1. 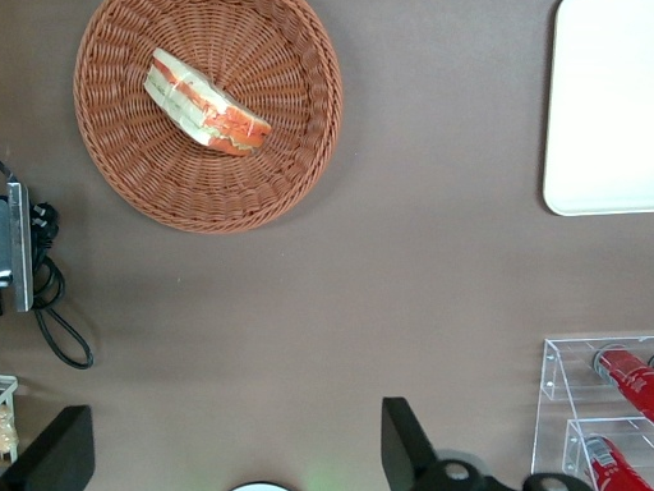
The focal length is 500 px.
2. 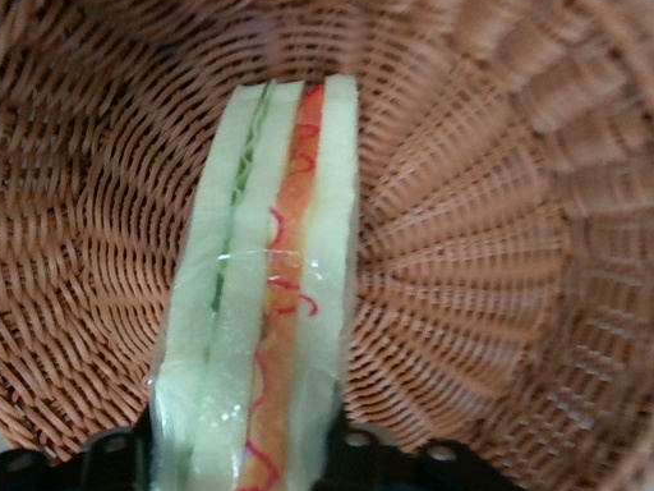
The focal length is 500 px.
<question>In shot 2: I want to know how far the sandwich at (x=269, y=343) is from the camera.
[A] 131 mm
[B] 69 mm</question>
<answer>A</answer>
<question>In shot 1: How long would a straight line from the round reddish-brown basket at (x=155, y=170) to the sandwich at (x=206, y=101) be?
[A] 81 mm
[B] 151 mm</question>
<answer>B</answer>
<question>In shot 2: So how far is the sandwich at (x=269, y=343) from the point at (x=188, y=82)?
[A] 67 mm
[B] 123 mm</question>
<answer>B</answer>
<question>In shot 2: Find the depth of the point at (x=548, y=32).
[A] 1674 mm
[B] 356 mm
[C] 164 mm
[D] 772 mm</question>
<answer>C</answer>
